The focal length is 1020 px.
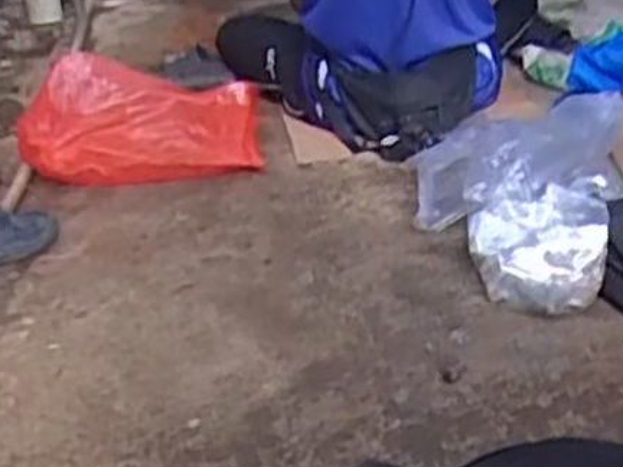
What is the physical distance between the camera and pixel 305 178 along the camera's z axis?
180.2 centimetres

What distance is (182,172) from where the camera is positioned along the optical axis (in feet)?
5.736

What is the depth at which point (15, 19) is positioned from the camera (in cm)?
218.8

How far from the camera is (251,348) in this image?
1.261 m

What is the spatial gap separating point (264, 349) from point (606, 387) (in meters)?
0.414

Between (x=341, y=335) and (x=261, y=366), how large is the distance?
0.389ft

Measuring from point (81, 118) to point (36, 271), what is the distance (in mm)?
320

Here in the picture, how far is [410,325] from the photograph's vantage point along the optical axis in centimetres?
129.4

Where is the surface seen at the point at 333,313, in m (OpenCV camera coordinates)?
(0.030, 0.105, 1.338)

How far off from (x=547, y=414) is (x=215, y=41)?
149.4 centimetres

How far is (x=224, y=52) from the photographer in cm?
227.6

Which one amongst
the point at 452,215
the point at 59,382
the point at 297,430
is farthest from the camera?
the point at 452,215

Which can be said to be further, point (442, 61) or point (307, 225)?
point (442, 61)

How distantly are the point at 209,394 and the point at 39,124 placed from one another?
0.618 metres

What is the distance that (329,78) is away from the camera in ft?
6.525

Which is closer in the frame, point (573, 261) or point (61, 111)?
point (573, 261)

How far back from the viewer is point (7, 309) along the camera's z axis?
1.376m

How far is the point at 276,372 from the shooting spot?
1.209 m

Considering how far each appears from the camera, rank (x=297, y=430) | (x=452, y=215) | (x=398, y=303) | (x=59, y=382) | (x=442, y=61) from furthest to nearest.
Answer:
(x=442, y=61), (x=452, y=215), (x=398, y=303), (x=59, y=382), (x=297, y=430)

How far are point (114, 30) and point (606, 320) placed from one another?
5.755 ft

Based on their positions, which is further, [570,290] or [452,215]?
[452,215]

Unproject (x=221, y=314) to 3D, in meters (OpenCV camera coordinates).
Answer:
(-0.118, 0.107, 1.359)

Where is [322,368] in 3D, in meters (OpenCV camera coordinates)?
(0.013, 0.159, 1.207)
